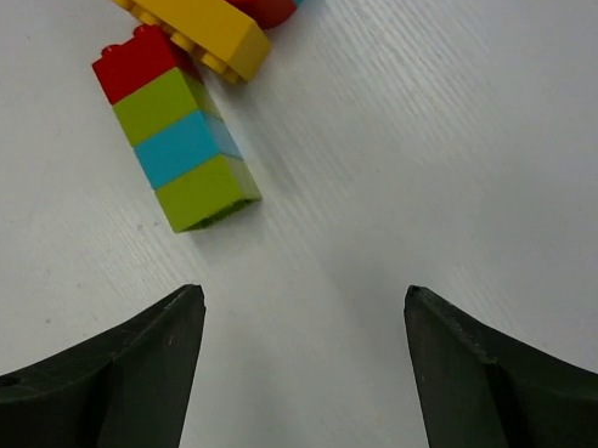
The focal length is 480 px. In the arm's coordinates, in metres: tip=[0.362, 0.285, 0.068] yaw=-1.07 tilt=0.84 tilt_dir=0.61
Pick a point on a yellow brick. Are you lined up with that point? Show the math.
Yellow brick: pixel (187, 11)
Going straight down, the gripper lands at: (322, 273)
Error right in the image ≈ -0.047 m
Error up in the image ≈ 0.103 m
Image right, in the arm's axes = (cos(yaw), sin(yaw)) = (cos(-1.07), sin(-1.07)) = (0.480, -0.877)
Image up, in the arm's axes = (-sin(yaw), cos(yaw)) = (0.877, 0.480)
Move = error right × image right + error up × image up = -0.047 × (0.480, -0.877) + 0.103 × (0.877, 0.480) = (0.068, 0.091) m
New position = tip + move = (0.362, 0.285) + (0.068, 0.091) = (0.430, 0.376) m
Length of the move = √(0.068² + 0.091²) = 0.114 m
Lined up (within 0.02 m)? 0.114 ≥ 0.02, so no
